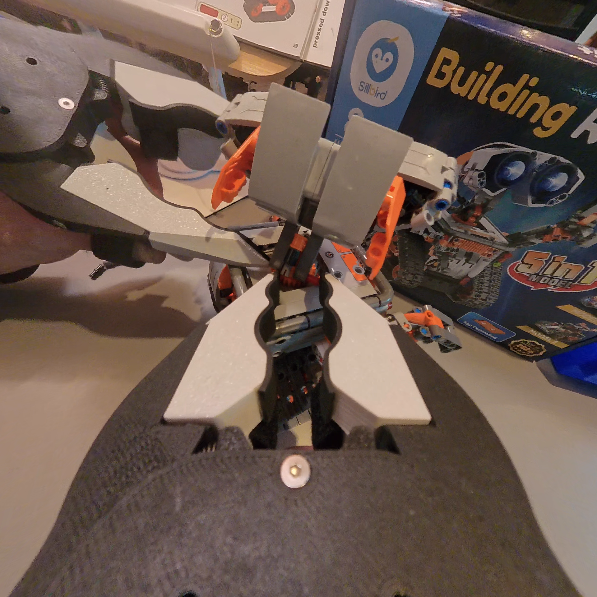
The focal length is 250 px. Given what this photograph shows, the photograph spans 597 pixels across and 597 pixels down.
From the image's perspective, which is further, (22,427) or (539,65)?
(22,427)

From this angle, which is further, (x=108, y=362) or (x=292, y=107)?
(x=108, y=362)

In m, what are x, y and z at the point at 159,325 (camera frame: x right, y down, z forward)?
(-0.133, 0.025, 0.240)

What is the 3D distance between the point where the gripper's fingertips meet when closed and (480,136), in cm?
16.5

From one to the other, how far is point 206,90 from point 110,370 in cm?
21.9

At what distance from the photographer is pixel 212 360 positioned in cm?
7.8

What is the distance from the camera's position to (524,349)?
0.284 m

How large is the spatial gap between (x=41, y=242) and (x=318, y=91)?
0.310 m

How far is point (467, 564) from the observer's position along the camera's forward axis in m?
0.039

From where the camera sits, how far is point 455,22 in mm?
149

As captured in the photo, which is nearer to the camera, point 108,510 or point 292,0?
point 108,510

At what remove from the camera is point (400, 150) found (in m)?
0.090

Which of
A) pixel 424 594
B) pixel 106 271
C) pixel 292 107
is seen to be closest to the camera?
pixel 424 594

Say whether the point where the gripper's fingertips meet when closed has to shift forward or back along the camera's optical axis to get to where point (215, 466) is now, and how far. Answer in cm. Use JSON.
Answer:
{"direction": "back", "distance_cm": 10.3}

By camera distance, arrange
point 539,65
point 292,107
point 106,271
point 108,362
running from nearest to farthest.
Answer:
point 292,107 < point 539,65 < point 108,362 < point 106,271

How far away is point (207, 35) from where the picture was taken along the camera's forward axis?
0.218m

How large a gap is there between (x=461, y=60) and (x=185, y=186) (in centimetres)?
33.5

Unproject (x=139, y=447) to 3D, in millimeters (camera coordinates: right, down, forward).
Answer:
(-36, 34, 56)

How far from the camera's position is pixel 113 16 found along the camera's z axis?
0.756 feet

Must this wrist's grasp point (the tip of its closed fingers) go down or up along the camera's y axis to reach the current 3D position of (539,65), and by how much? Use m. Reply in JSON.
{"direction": "up", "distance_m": 0.120}

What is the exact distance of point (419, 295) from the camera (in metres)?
0.304

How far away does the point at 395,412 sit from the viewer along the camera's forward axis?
6.4 centimetres

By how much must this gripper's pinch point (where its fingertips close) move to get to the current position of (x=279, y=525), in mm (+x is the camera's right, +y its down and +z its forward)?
(-4, 53, -110)

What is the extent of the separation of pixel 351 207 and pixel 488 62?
0.503ft

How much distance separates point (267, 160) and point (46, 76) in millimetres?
119

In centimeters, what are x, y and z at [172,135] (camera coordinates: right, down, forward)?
(-8.1, -10.5, 16.2)

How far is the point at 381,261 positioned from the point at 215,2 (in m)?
0.293
